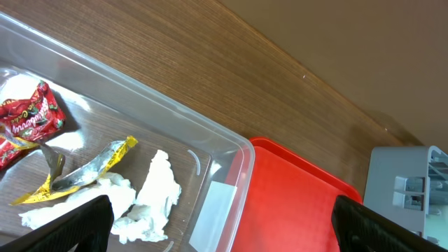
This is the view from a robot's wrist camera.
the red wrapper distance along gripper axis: 14.4 cm.
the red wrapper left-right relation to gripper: Left.
